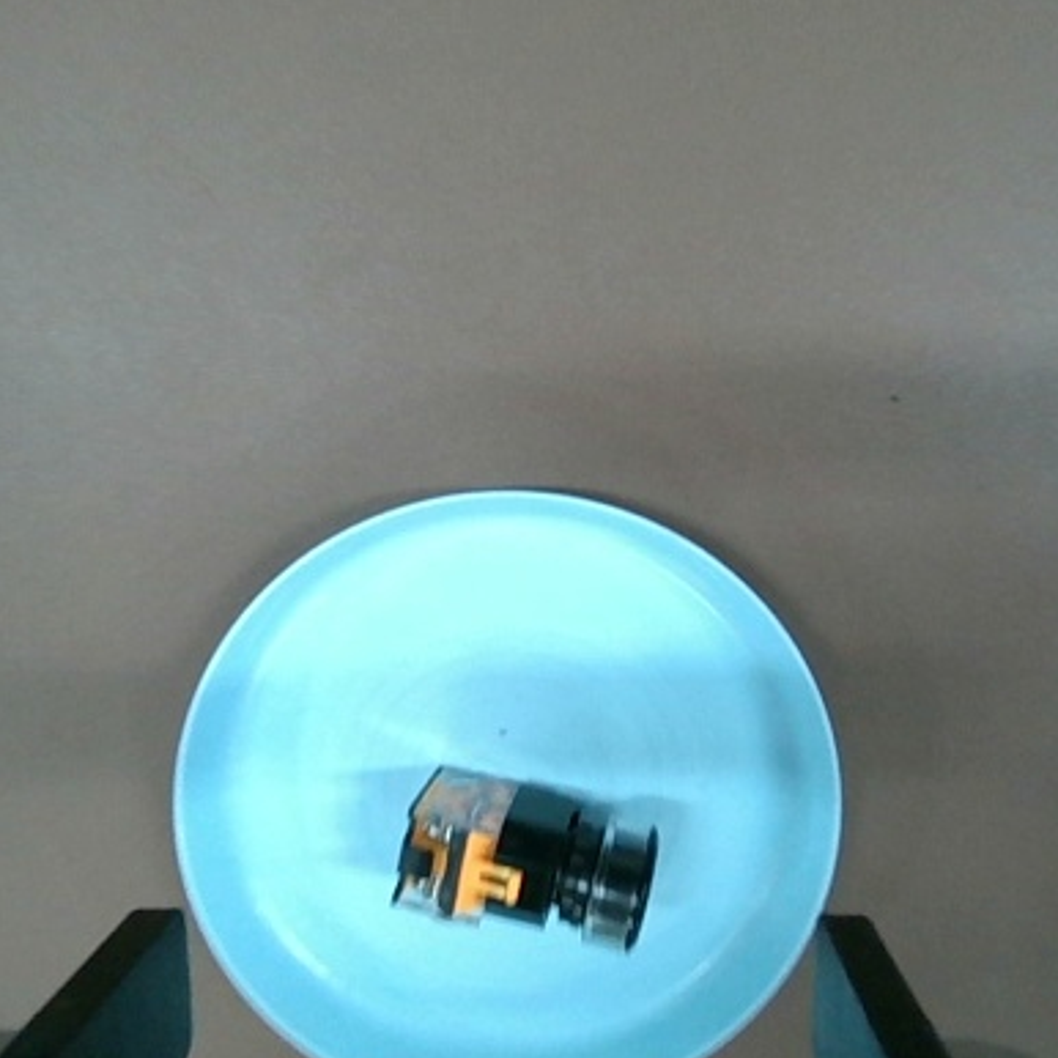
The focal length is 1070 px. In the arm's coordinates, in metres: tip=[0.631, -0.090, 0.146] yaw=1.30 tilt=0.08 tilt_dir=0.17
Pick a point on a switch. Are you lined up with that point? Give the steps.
Switch: pixel (524, 867)
Where the gripper would land: (515, 708)
Offset right in the image ≈ 0.002 m
Offset up in the image ≈ -0.033 m
Image right, in the arm's axes = (cos(yaw), sin(yaw)) = (cos(1.30), sin(1.30)) = (0.267, 0.964)
Image up, in the arm's axes = (-sin(yaw), cos(yaw)) = (-0.964, 0.267)
Move = offset right * image right + offset up * image up = 0.002 * (0.267, 0.964) + (-0.033) * (-0.964, 0.267) = (0.032, -0.007) m
Goal = tip + move = (0.631, -0.090) + (0.032, -0.007) = (0.663, -0.097) m
Distance to move = sqrt(0.032^2 + (-0.007)^2) = 0.033 m
Lined up (within 0.02 m)? 0.033 >= 0.02, so no
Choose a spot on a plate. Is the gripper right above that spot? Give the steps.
Plate: pixel (502, 626)
Where the gripper would land: (515, 708)
Offset right in the image ≈ -0.003 m
Offset up in the image ≈ 0.024 m
Image right, in the arm's axes = (cos(yaw), sin(yaw)) = (cos(1.30), sin(1.30)) = (0.267, 0.964)
Image up, in the arm's axes = (-sin(yaw), cos(yaw)) = (-0.964, 0.267)
Move = offset right * image right + offset up * image up = -0.003 * (0.267, 0.964) + 0.024 * (-0.964, 0.267) = (-0.024, 0.004) m
Goal = tip + move = (0.631, -0.090) + (-0.024, 0.004) = (0.607, -0.086) m
Distance to move = sqrt((-0.024)^2 + 0.004^2) = 0.024 m
Lined up (within 0.02 m)? 0.024 >= 0.02, so no
